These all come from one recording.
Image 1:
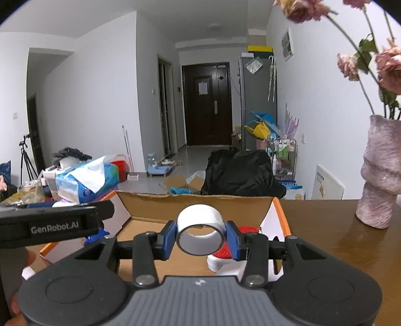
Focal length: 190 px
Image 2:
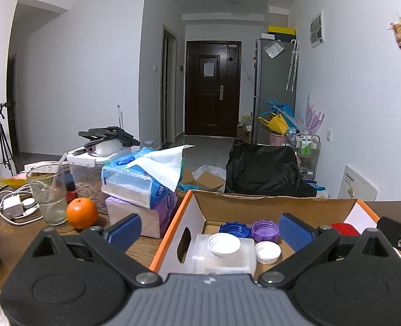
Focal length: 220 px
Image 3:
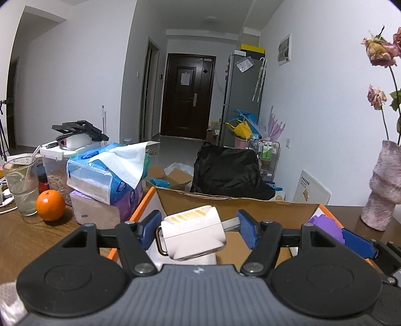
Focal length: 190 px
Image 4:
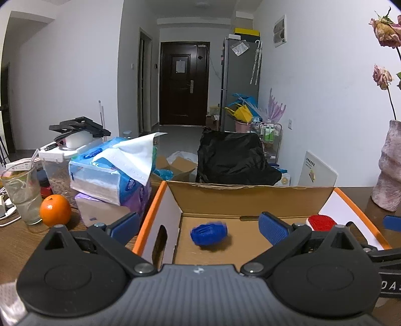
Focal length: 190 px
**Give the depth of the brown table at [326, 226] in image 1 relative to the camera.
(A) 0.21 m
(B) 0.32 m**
(B) 0.32 m

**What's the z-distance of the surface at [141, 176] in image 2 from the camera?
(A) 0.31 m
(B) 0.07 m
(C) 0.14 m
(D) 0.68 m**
(A) 0.31 m

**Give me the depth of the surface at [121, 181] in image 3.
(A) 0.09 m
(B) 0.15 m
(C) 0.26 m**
(C) 0.26 m

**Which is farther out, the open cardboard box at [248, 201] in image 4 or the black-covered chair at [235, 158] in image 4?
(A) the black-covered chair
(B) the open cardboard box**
(A) the black-covered chair

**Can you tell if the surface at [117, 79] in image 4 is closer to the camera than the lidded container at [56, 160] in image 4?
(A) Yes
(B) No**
(B) No

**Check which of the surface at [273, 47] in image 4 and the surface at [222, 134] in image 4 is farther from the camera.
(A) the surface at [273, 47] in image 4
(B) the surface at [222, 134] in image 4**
(A) the surface at [273, 47] in image 4

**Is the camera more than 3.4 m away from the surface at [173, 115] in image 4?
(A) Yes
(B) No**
(A) Yes

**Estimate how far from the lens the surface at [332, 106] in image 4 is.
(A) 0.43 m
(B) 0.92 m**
(B) 0.92 m

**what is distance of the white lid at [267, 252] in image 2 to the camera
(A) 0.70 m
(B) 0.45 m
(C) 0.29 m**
(C) 0.29 m

